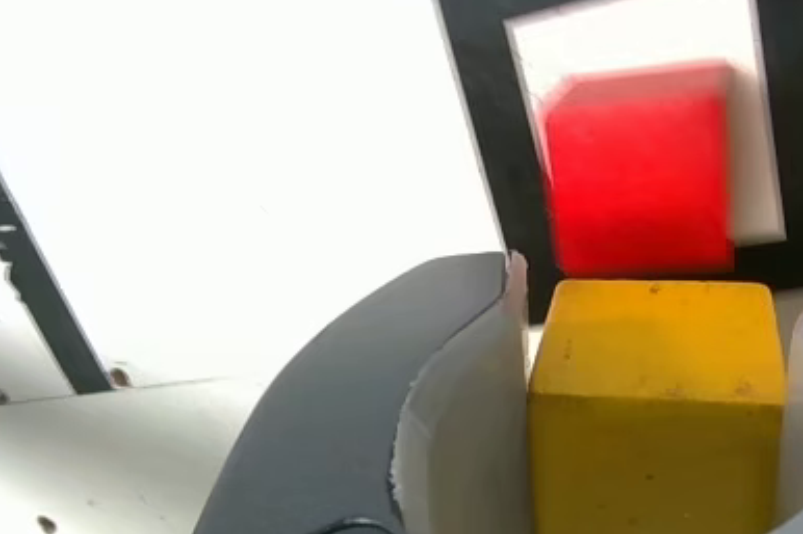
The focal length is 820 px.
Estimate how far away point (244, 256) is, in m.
0.268
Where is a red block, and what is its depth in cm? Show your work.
Location: (635, 140)
Edges: (548, 177), (726, 166)
Size in pixels = √((726 − 548)² + (177 − 166)²) = 178 px
Real size ≈ 4.0 cm
Distance = focal length × real size ÷ size in pixels = 820 × 4.0 ÷ 178 = 18.4 cm
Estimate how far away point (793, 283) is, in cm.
22.7
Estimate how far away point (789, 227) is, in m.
0.221
